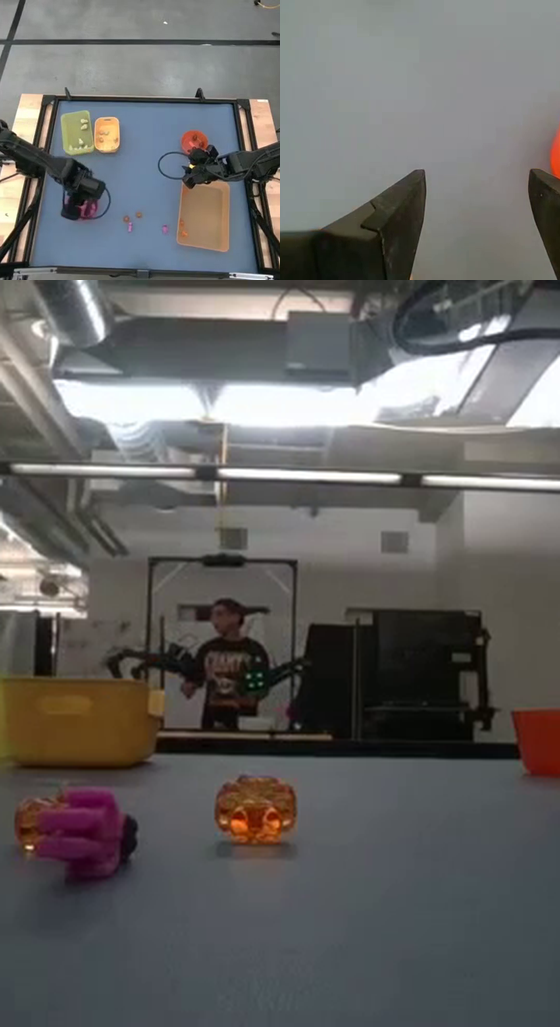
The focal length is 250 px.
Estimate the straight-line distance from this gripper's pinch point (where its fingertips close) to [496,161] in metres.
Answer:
0.094

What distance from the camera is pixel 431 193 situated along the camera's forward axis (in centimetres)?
19.2

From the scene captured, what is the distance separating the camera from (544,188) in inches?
3.49

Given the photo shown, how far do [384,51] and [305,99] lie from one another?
83 millimetres

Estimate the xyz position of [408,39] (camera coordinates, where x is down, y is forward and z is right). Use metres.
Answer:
(-0.097, 0.249, -0.011)

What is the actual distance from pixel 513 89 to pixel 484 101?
0.029 metres

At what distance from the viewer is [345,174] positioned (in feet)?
0.680

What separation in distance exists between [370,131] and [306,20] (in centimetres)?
14.7

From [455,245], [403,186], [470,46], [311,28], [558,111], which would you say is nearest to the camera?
[403,186]

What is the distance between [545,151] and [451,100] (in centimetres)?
8.9

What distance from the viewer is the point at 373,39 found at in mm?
254

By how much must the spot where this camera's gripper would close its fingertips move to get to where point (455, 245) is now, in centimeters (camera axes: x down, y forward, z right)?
(5.6, 7.0, -0.1)

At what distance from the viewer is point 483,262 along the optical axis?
0.169 metres

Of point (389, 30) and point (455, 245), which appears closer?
point (455, 245)

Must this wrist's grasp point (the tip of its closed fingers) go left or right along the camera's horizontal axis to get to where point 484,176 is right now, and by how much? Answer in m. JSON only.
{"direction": "right", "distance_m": 0.024}

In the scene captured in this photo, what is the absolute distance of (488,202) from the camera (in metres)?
0.183

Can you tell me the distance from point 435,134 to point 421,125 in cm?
1.5

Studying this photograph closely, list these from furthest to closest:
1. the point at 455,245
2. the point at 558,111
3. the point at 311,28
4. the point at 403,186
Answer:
1. the point at 311,28
2. the point at 558,111
3. the point at 455,245
4. the point at 403,186

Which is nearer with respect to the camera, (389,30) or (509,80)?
(509,80)

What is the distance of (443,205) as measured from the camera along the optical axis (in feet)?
0.616

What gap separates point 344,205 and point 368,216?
14.2cm

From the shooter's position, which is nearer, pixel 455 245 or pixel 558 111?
pixel 455 245

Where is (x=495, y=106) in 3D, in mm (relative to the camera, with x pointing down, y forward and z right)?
(-28, 210, 65)

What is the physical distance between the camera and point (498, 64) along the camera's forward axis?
0.740 ft

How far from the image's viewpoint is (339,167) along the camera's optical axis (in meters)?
0.210

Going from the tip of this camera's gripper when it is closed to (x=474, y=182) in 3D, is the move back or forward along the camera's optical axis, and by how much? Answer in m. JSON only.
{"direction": "forward", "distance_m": 0.083}

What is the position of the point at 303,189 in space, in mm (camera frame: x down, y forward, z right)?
(38, 207, -88)
